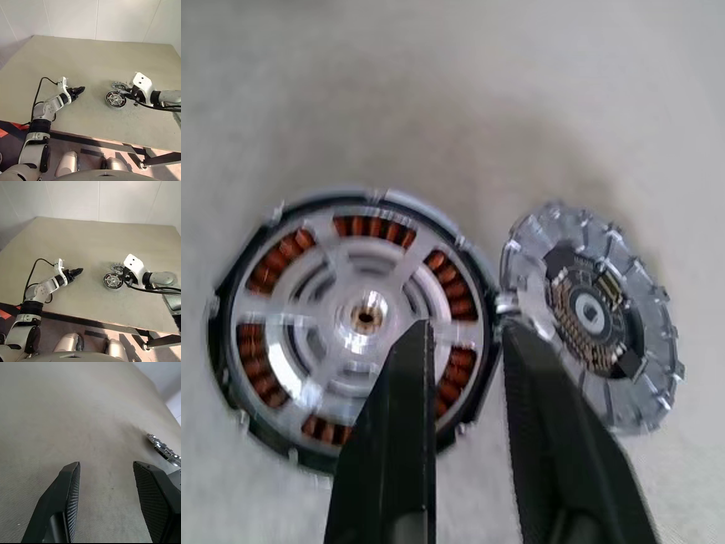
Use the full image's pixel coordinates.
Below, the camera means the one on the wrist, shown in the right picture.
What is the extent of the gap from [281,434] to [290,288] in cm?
3.7

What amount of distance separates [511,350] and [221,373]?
0.236 ft

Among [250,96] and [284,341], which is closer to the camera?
[284,341]

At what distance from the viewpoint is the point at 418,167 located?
209mm

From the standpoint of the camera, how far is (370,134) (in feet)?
0.683

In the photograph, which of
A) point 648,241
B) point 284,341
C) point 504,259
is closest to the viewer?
point 284,341

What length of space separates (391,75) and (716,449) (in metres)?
0.216

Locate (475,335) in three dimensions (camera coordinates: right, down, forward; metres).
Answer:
(0.006, 0.018, 0.137)

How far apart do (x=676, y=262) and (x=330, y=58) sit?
0.187 meters

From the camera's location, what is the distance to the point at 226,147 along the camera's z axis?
181 millimetres

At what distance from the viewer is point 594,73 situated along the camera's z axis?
0.275 meters

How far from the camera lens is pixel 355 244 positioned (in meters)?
0.137

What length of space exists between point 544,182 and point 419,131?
6.2 cm

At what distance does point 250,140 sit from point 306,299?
93 millimetres

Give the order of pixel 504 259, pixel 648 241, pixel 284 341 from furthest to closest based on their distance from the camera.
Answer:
pixel 648 241 > pixel 504 259 > pixel 284 341

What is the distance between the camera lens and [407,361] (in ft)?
0.275

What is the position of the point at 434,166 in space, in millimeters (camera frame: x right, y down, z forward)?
(-8, -46, 212)

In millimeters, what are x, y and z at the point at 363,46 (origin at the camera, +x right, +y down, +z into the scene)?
(-43, -108, 228)

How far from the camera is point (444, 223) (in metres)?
0.145

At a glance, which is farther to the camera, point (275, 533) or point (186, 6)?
point (186, 6)

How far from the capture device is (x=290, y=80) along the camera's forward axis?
205 millimetres

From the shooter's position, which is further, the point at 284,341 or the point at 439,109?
the point at 439,109

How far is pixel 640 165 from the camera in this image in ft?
0.836
